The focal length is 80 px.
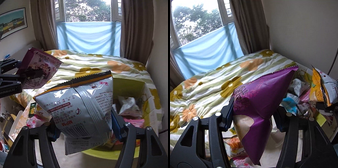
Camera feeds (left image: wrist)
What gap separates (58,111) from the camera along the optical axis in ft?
0.23

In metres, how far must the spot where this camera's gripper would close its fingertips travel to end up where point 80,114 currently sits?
0.06

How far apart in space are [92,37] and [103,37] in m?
0.20

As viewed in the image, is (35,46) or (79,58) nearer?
(79,58)

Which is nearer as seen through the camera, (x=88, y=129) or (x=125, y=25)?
(x=88, y=129)

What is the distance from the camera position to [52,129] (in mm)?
71

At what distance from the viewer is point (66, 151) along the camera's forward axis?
0.265ft

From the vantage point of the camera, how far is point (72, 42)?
1.46 metres

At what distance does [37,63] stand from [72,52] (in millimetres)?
1315

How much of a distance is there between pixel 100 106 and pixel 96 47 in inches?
60.65

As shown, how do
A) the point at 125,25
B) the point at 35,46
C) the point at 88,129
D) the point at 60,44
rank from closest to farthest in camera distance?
the point at 88,129 < the point at 125,25 < the point at 35,46 < the point at 60,44

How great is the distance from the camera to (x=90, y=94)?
84 millimetres

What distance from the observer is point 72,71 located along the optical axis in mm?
948

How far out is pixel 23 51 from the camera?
1039 millimetres

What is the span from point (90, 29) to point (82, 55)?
1.933ft

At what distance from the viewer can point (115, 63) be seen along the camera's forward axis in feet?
3.02

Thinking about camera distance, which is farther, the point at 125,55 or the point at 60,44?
the point at 60,44

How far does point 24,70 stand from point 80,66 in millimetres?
890

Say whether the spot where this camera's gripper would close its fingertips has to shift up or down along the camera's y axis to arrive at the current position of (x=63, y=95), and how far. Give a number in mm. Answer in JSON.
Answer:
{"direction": "up", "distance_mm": 31}

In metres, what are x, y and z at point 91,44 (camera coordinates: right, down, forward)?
(0.145, -0.767, 1.401)

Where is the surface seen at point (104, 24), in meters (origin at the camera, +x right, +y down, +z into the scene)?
(0.344, -1.064, 1.072)

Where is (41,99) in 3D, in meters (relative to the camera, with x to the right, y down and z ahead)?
(-0.045, 0.016, 0.074)

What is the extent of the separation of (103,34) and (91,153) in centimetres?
155.7

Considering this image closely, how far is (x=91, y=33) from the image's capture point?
1263 millimetres

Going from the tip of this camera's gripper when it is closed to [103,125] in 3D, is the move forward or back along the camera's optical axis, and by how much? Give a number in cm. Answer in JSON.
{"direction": "back", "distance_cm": 5.2}

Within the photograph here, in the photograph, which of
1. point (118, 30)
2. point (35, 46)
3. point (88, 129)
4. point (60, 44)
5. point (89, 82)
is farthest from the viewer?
point (60, 44)

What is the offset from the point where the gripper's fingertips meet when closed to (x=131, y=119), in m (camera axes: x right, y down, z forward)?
(0.194, 0.102, 0.138)
